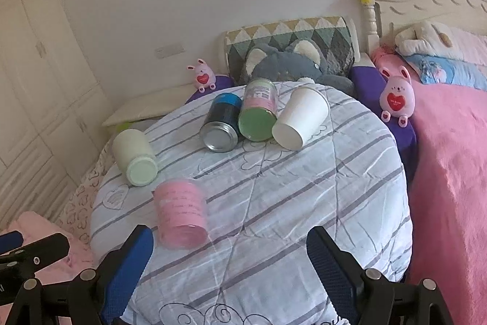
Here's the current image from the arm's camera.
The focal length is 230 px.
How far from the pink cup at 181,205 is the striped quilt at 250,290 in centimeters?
~11.7 cm
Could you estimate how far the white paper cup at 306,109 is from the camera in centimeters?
~30.8 cm
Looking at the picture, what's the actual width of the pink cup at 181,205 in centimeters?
~5.5 cm
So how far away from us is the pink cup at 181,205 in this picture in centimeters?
~24.4 cm
